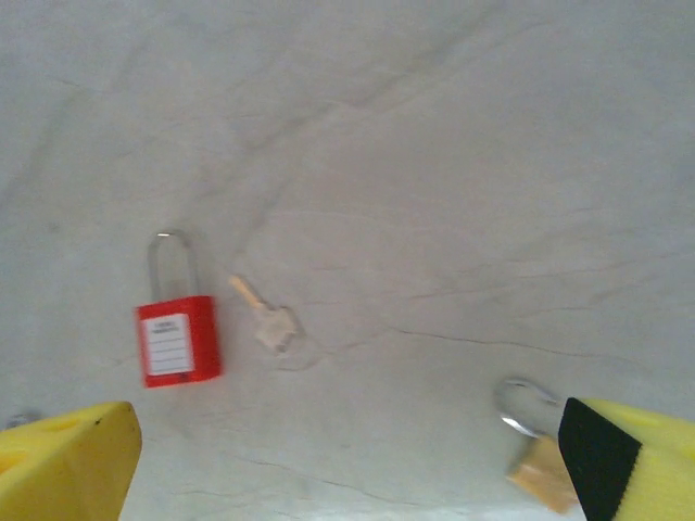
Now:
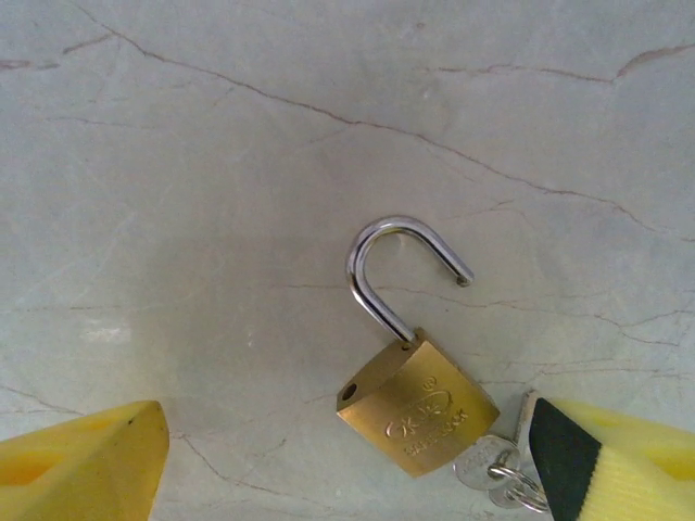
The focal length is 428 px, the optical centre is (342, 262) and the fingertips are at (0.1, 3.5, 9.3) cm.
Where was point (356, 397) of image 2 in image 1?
[517, 468]
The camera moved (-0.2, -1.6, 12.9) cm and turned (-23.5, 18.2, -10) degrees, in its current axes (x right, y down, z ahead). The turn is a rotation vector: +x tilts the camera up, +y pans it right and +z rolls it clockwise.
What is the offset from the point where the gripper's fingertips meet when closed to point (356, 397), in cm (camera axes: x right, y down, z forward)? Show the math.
In image 1: (517, 468)
Lens distortion: small
Without the rotation = (517, 468) rotated by (23.5, -18.2, 10) degrees = (344, 284)
Parallax in y = 284 − 397 = -113 px
Pixels from centre = 284 − 262 = 22 px
Depth = (focal length × move down − pixels from centre × move ahead) / parallax = (428 × (-1.6) − 22 × 12.9) / (-113) = (-684.8 − 283.8) / (-113) = -968.6 / (-113) = 8.6 cm
Right of the camera = (x − centre x) × depth / focal length = (356 − 342) × 8.6 / 428 = 0.3 cm
Down from the camera = (y − centre y) × depth / focal length = (397 − 262) × 8.6 / 428 = 2.7 cm
Offset = (right, down, depth) − fingertips = (0.3, 2.7, 8.6) − (0.1, 3.5, 9.3) = (0.2, -0.8, -0.7) cm
Is that point where the fingertips would close? yes
